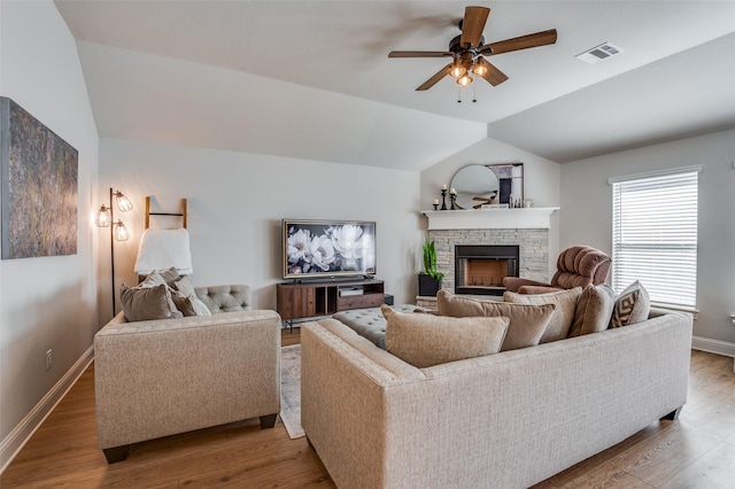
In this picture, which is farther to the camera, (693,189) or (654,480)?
(693,189)

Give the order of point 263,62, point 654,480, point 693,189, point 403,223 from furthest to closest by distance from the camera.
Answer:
point 403,223, point 693,189, point 263,62, point 654,480

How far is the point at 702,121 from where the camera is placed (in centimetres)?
352

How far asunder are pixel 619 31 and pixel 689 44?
2.29 feet

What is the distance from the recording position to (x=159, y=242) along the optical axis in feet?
11.9

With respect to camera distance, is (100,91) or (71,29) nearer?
(71,29)

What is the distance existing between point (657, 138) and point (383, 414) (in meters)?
4.83

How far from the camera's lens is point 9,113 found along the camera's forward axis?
1791 mm

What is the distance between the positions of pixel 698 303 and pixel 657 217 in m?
1.07

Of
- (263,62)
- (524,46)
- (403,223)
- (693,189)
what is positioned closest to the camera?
(524,46)

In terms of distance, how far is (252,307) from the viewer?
4.36 meters

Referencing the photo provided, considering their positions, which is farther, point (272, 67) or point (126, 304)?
point (272, 67)

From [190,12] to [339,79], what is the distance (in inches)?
55.2

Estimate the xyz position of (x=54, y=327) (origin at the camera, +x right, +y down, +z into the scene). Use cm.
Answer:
(-221, 59, 239)

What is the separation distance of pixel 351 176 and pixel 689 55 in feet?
12.3

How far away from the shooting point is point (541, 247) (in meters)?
5.19

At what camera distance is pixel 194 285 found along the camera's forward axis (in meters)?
4.16

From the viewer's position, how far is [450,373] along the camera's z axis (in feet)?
4.11

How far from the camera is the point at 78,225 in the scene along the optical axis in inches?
113

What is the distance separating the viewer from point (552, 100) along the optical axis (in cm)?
392

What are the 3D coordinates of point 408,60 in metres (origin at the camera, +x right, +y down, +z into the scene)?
(0.37, -1.66, 3.04)

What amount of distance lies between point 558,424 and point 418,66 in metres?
2.97

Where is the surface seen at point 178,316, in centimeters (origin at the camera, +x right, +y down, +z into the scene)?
(-114, 43, 205)
